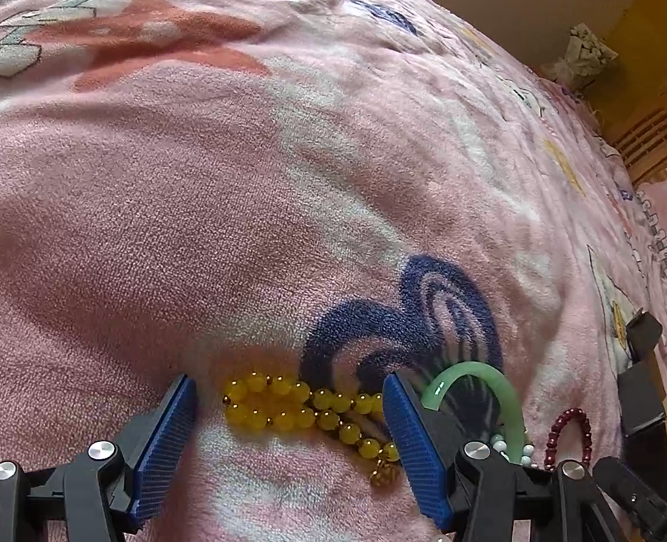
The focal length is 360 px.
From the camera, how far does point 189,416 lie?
95 mm

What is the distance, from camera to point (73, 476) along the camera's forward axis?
2.09 inches

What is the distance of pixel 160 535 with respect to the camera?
0.242 ft

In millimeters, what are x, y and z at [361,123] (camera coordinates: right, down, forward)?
(19, -91, 206)

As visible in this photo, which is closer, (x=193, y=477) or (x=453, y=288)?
(x=193, y=477)

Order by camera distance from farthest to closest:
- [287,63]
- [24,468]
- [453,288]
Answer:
[287,63]
[453,288]
[24,468]

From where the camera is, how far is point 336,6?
14.52 inches

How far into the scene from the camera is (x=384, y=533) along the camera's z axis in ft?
0.35

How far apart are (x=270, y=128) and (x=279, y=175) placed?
0.03 metres

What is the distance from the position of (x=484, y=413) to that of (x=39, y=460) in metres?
0.19

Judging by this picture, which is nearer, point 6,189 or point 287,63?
point 6,189

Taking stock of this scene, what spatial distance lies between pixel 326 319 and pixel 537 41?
195.8cm

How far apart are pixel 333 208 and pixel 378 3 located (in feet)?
1.88

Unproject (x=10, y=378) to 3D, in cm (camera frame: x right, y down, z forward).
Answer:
(-9.6, 3.1, 7.0)

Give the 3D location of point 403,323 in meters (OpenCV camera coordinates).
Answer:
(0.031, 0.023, 0.151)

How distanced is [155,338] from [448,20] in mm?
1020

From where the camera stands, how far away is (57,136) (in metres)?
0.11

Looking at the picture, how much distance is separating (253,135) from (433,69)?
0.34 meters

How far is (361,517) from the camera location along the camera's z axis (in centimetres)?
10.7

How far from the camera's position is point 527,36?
1.29 m

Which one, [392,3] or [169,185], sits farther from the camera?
[392,3]

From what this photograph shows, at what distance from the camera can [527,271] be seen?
22.2 centimetres

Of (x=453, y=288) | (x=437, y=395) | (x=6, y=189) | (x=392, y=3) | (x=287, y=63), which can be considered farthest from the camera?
(x=392, y=3)
